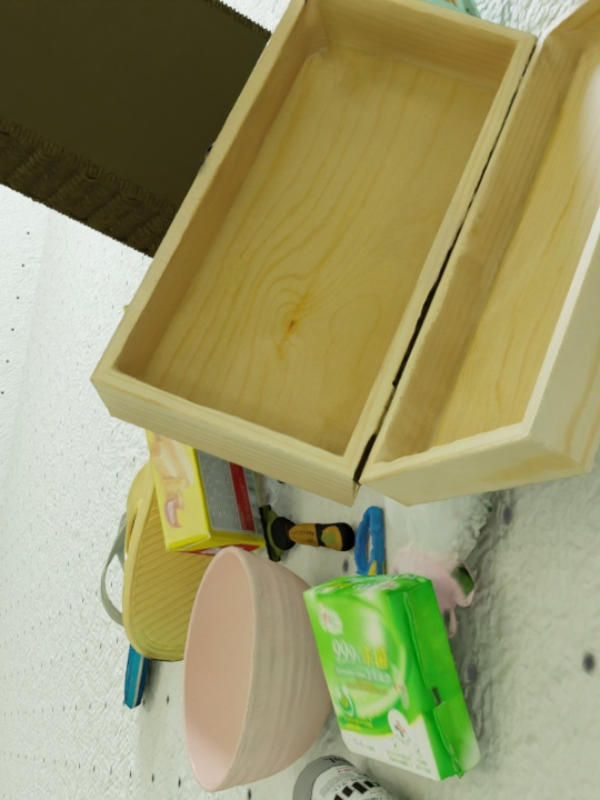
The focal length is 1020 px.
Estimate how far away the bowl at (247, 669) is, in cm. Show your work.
Edges: (224, 548), (268, 778)
True size across the view: about 15.2 cm
Apparent size = sqrt((268 - 224)^2 + (778 - 548)^2) = 234 px
Depth = focal length * true size / apparent size = 1020 * 15.2 / 234 = 66.3 cm
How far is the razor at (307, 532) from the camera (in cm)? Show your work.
Edges: (265, 544), (355, 531)
True size across the view: about 6.3 cm
Apparent size = sqrt((355 - 265)^2 + (544 - 531)^2) = 91 px
Depth = focal length * true size / apparent size = 1020 * 6.3 / 91 = 70.6 cm
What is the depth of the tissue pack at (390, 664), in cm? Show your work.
Edges: (368, 575), (426, 778)
True size across the view: about 10.8 cm
Apparent size = sqrt((426 - 368)^2 + (778 - 575)^2) = 211 px
Depth = focal length * true size / apparent size = 1020 * 10.8 / 211 = 52.2 cm
